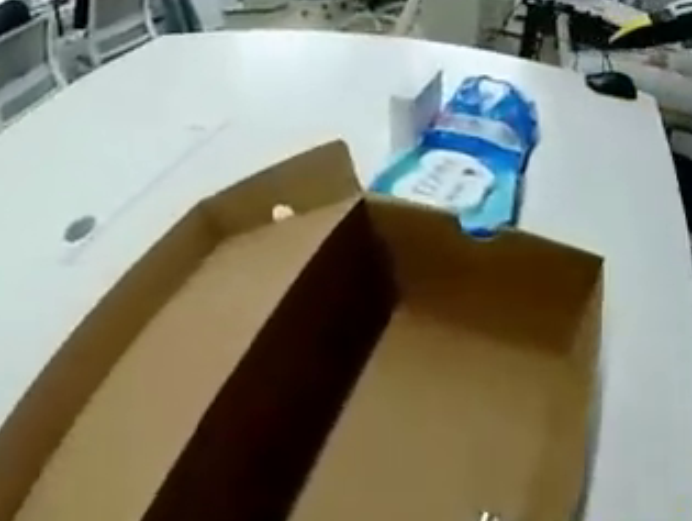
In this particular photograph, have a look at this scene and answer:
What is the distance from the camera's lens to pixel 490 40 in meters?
2.98

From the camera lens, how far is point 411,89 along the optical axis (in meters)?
0.49

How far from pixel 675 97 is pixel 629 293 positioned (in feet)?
5.20

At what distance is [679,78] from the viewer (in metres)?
1.34

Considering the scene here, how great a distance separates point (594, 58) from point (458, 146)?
5.251ft

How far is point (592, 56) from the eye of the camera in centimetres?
161.3

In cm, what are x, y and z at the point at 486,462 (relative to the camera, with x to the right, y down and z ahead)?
(8.0, 11.5, 23.9)

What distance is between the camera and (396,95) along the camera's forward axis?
18.64 inches

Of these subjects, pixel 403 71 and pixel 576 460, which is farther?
pixel 403 71

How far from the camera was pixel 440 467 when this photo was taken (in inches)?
9.48

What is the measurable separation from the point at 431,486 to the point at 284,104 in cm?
53.6

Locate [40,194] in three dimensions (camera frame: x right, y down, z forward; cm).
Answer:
(-41.2, -10.4, 52.3)

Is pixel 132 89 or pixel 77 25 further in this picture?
pixel 77 25

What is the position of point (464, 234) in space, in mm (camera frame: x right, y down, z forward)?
(70, -17, 269)

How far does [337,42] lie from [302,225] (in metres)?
0.68

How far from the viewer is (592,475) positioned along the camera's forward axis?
0.23 meters

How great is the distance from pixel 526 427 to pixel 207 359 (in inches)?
7.46

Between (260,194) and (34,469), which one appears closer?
(34,469)

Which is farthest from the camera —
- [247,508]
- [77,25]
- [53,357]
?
[77,25]

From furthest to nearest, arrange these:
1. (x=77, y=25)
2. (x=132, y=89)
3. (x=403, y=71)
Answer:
(x=77, y=25), (x=132, y=89), (x=403, y=71)

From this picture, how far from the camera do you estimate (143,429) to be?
0.658 feet

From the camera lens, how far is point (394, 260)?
0.31 m

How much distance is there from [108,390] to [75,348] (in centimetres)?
3.7
